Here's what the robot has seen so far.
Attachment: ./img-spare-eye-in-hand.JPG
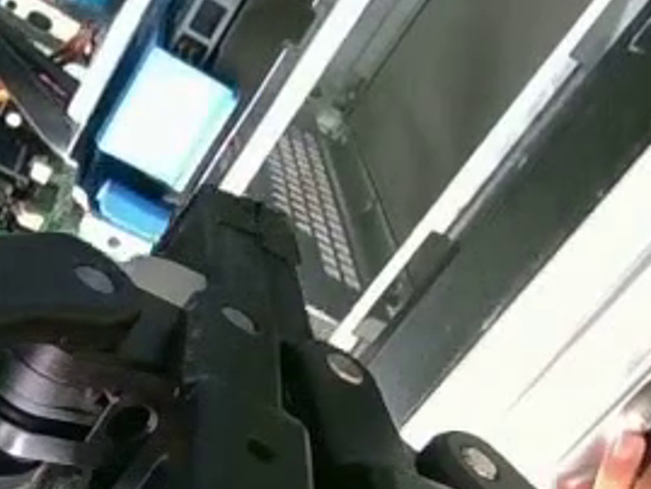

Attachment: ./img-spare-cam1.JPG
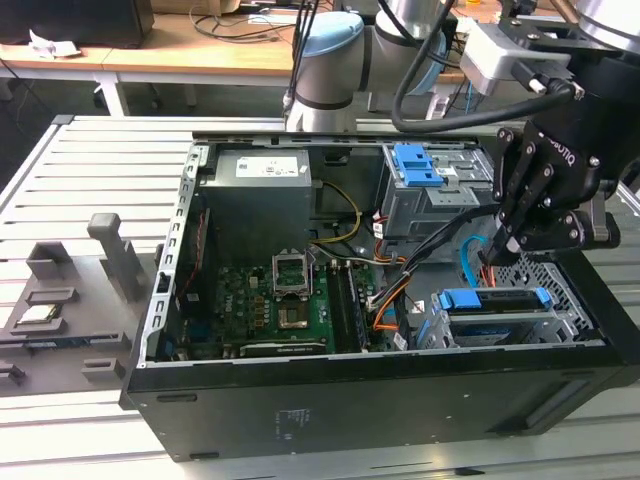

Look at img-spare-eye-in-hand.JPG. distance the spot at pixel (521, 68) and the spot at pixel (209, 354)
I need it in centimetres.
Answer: About 17.5 centimetres
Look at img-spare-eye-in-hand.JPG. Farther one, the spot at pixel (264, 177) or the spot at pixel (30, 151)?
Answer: The spot at pixel (30, 151)
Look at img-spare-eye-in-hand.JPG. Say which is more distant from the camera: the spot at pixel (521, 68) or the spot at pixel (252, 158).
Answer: The spot at pixel (521, 68)
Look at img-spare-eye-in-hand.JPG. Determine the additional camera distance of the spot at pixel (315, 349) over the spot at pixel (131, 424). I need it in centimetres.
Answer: About 2.7 centimetres
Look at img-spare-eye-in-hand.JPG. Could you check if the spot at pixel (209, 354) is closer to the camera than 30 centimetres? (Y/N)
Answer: Y
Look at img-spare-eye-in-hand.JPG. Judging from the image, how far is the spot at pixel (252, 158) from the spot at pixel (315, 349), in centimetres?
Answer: About 9.5 centimetres
